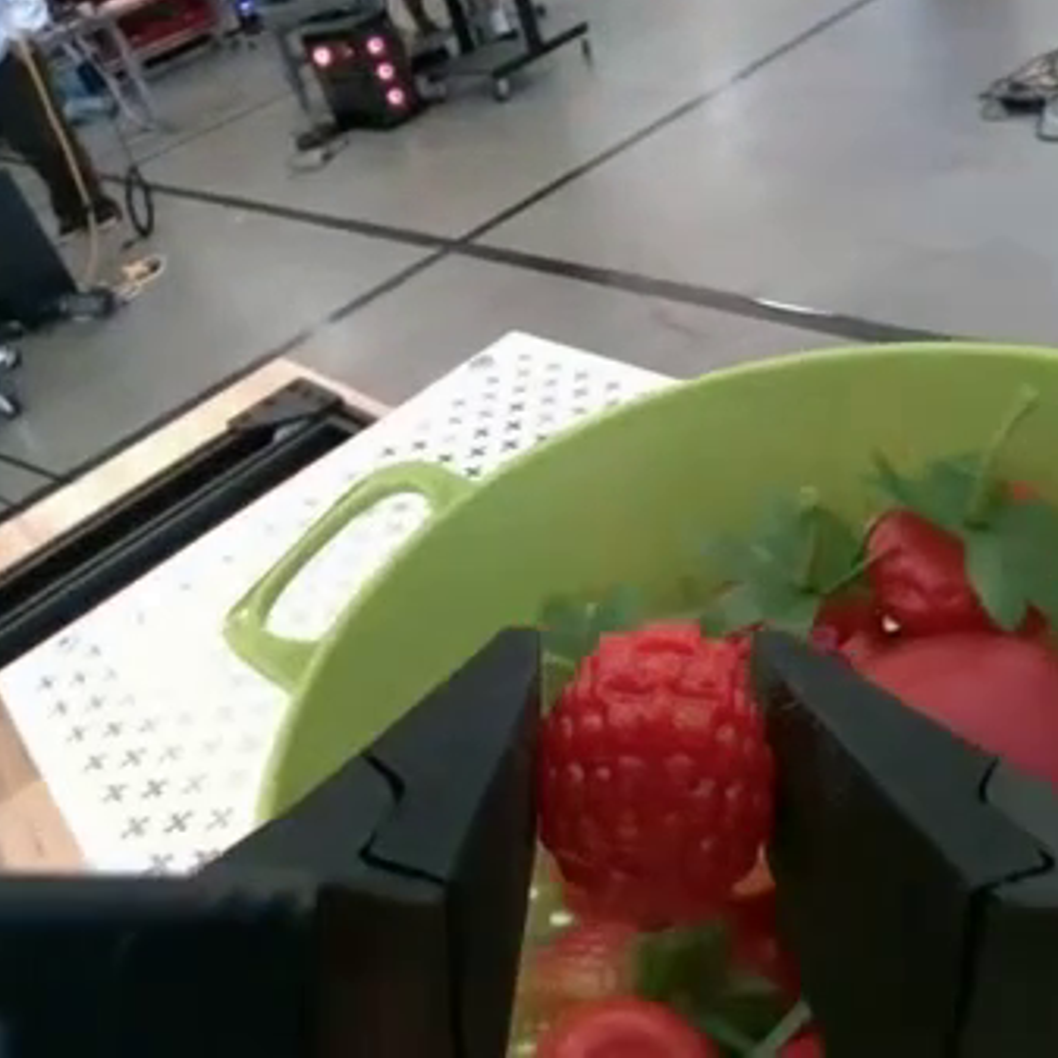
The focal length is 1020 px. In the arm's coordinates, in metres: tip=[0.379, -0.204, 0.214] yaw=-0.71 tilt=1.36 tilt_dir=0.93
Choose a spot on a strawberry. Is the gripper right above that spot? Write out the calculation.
Strawberry: at (651, 758)
Spot straight below the gripper: (647, 670)
Error right in the picture ~ 0.000 m
Error up in the picture ~ -0.018 m
Picture right, in the arm's axes = (cos(yaw), sin(yaw)) = (cos(-0.71), sin(-0.71)) = (0.758, -0.652)
Picture up, in the arm's axes = (-sin(yaw), cos(yaw)) = (0.652, 0.758)
Move = error right * picture right + error up * picture up = 0.000 * (0.758, -0.652) + (-0.018) * (0.652, 0.758) = (-0.012, -0.014) m
New position = tip + move = (0.379, -0.204) + (-0.012, -0.014) = (0.367, -0.218) m
Distance to move = sqrt((-0.012)**2 + (-0.014)**2) = 0.018 m
Lined up (within 0.02 m)? 0.018 < 0.02, so yes
